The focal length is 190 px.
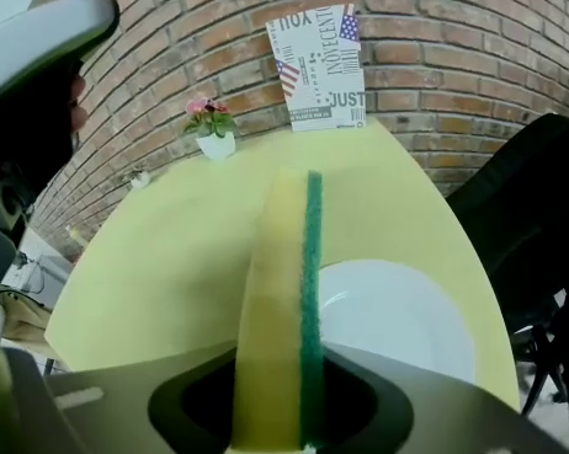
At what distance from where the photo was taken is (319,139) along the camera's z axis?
1.234ft

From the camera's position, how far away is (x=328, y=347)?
0.279 ft

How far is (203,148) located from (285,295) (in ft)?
1.463

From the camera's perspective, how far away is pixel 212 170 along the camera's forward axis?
16.23 inches

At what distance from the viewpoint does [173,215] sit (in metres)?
0.322

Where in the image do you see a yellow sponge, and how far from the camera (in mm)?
(275, 299), 92 mm

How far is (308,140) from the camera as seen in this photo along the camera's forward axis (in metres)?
0.386

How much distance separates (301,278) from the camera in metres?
0.098

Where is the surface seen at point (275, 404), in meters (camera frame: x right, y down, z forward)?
(-0.004, 0.078, 0.061)

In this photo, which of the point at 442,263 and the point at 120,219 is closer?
the point at 442,263

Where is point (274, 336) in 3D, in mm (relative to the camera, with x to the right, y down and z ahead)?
(-5, 53, 81)

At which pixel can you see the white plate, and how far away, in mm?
(403,311), 117 mm

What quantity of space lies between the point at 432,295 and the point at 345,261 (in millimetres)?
76

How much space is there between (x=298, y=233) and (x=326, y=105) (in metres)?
0.385

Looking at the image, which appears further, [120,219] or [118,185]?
[118,185]

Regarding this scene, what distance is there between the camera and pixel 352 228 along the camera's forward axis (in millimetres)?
193

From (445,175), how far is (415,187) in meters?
0.465

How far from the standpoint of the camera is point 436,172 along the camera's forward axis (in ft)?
1.629
